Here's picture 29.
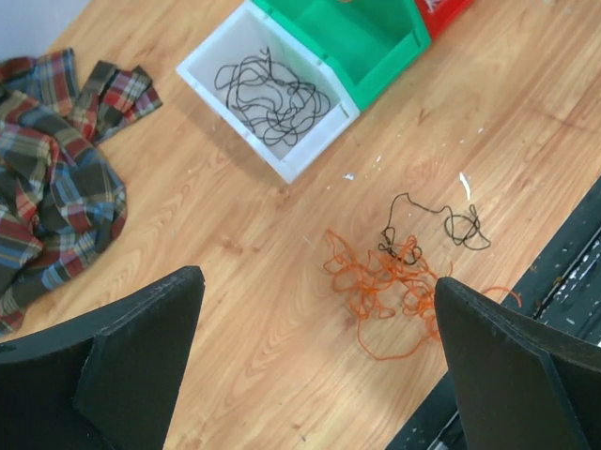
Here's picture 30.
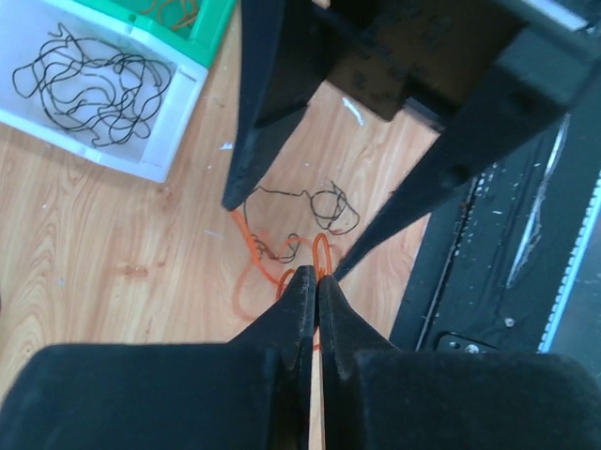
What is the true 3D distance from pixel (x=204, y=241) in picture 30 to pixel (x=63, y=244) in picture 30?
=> About 15.4 centimeters.
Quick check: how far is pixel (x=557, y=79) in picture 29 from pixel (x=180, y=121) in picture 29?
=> 47.6 centimeters
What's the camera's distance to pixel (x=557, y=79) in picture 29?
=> It's roughly 47.0 centimeters from the lens.
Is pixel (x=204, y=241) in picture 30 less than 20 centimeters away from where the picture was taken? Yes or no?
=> No
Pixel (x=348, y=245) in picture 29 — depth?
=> Roughly 47.9 centimeters.
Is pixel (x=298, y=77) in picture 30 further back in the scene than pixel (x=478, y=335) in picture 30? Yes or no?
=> No
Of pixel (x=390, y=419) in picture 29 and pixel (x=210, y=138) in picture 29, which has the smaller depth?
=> Pixel (x=390, y=419) in picture 29 is nearer the lens.
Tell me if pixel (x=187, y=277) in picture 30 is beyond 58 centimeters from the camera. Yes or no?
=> No
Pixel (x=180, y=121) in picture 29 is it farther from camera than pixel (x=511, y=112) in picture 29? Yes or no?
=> Yes
